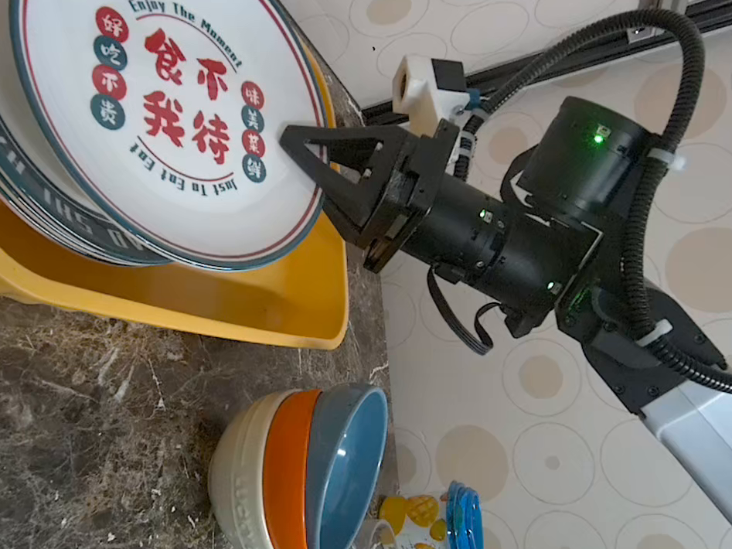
- Please compare the spot at column 610, row 474 and the spot at column 562, row 234 and say which is nearer to the camera.
a) the spot at column 610, row 474
b) the spot at column 562, row 234
- b
- Looking at this photo, is the spot at column 685, row 324 farther from the camera than the spot at column 0, row 341?
a) No
b) Yes
- b
- i need the depth for the spot at column 79, row 344
a) 47 centimeters
b) 83 centimeters
c) 27 centimeters
d) 145 centimeters
- c
- Determine whether the spot at column 3, row 112 or the spot at column 251, row 134 is closer to the camera.
a) the spot at column 251, row 134
b) the spot at column 3, row 112
- b
